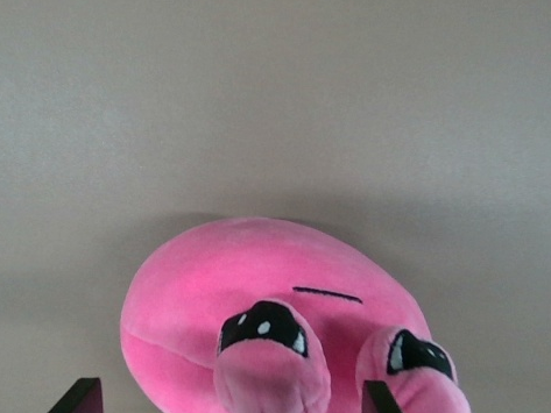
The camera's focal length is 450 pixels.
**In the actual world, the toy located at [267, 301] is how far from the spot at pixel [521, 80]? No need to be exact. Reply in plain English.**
About 28 cm, straight-line.

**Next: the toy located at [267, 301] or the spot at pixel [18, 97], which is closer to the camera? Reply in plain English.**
The toy located at [267, 301], I think.

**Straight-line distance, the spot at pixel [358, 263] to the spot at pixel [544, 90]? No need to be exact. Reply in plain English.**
Close to 23 cm.

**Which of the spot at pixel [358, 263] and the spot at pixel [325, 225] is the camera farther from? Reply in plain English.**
The spot at pixel [325, 225] is further.

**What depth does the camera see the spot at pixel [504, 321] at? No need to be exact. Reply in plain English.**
Approximately 37 cm.

